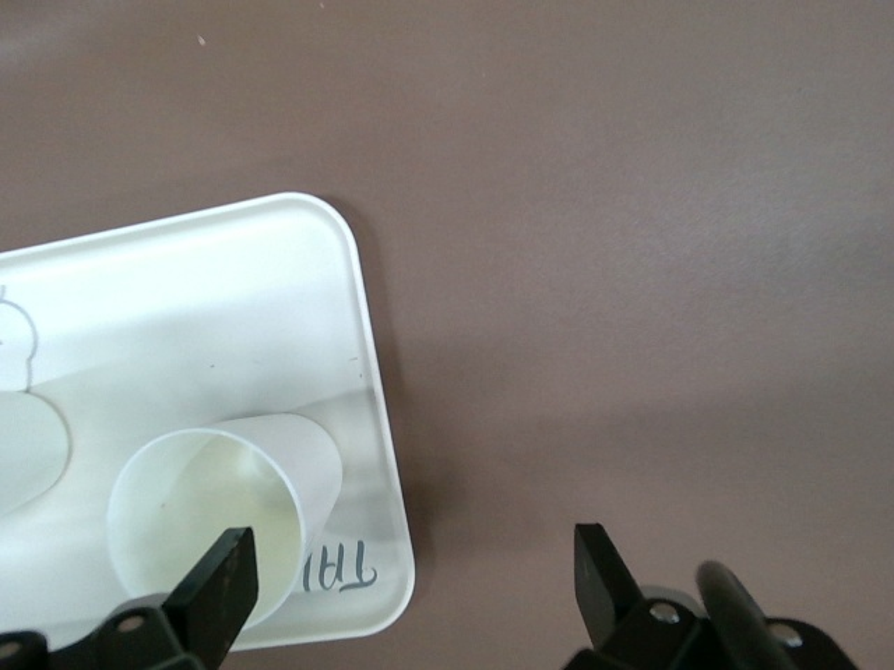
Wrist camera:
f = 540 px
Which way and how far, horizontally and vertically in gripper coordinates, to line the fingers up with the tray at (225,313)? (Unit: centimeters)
left: 10.3 centimeters / up: 5.8 centimeters
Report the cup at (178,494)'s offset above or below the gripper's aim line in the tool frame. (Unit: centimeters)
down: 2.2 centimeters
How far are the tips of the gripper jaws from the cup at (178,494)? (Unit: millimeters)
141 millimeters
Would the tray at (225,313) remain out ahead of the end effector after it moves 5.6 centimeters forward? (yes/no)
yes
